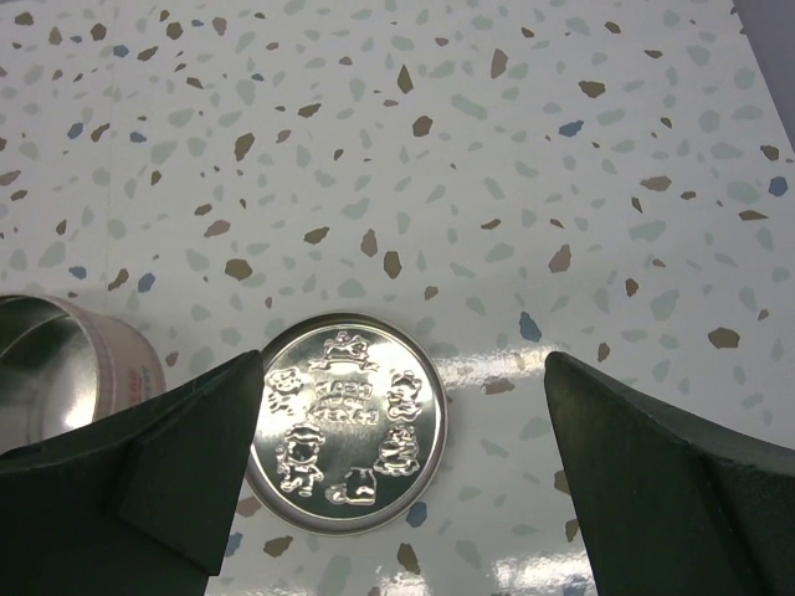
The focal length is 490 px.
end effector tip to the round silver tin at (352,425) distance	18.0 centimetres
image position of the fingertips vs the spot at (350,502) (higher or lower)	higher
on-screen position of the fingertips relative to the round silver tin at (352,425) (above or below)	above
